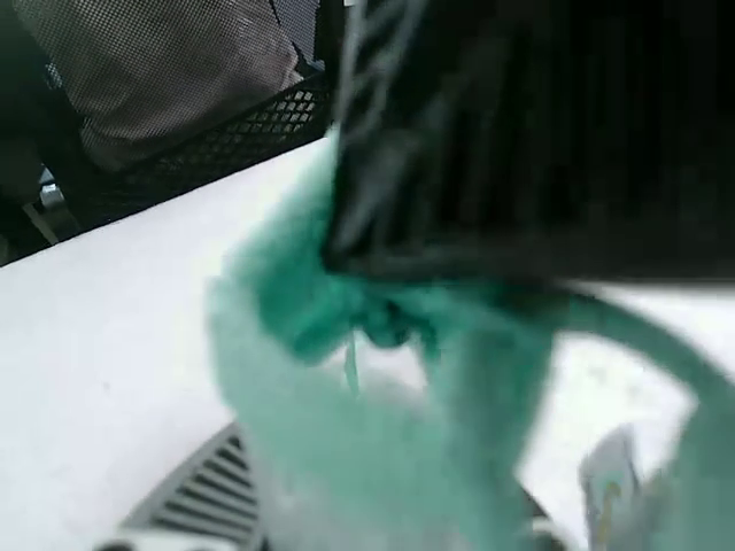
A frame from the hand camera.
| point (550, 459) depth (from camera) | 24.2 cm |
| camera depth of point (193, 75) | 84.9 cm |
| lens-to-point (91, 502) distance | 27.0 cm |
